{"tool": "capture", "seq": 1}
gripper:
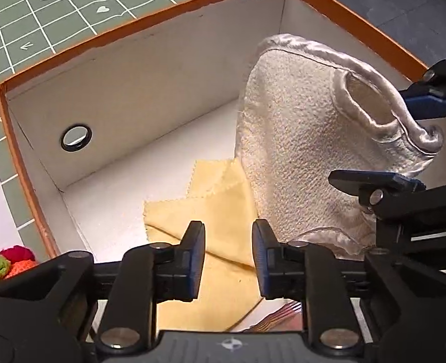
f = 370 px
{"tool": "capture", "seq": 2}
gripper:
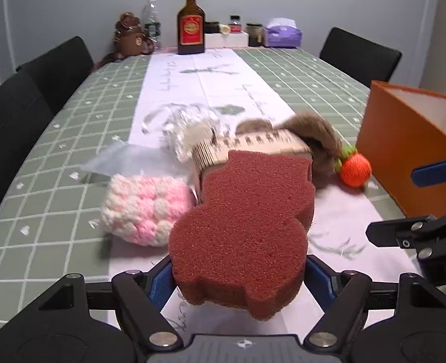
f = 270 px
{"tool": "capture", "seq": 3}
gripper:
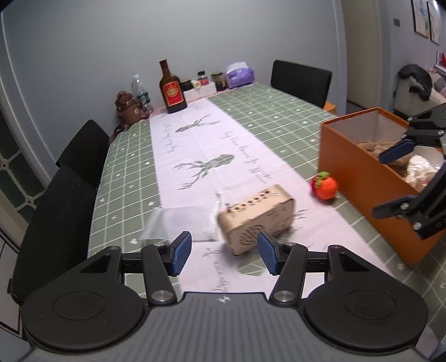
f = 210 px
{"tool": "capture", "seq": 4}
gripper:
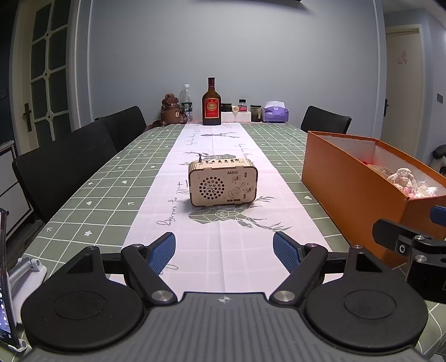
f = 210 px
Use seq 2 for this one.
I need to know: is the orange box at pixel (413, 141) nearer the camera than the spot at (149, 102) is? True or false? True
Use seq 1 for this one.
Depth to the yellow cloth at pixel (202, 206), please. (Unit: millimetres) The yellow cloth at pixel (202, 206) sits about 260 mm away.
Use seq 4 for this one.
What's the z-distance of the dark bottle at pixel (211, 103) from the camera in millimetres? Its depth is about 996 mm.
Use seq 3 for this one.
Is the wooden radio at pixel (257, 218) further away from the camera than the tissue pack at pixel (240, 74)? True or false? False
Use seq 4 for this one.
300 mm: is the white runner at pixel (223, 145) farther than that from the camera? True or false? True
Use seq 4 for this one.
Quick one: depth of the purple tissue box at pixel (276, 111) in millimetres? Its depth is about 1121 mm.
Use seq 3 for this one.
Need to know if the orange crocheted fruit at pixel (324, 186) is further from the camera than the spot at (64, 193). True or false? False
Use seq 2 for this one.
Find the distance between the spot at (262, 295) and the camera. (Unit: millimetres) 110 mm or so.
